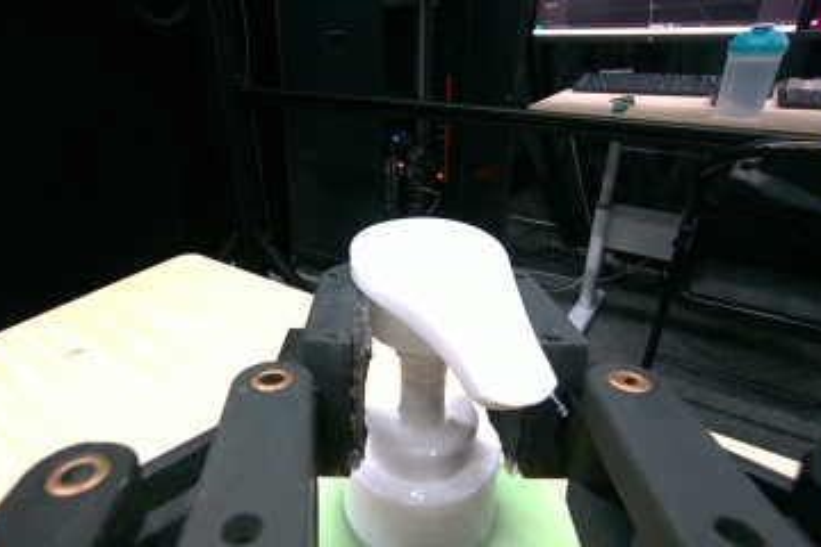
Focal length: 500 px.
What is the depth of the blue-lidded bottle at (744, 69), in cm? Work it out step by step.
Physical size ~ 8.7 cm
Edges: (727, 62), (773, 81)
Size in pixels = sqrt((773 - 727)**2 + (81 - 62)**2) = 50 px
Depth = focal length * physical size / size in pixels = 500 * 8.7 / 50 = 87.0 cm
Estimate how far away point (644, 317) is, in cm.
165.6
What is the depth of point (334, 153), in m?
1.592
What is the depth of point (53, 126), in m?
1.187
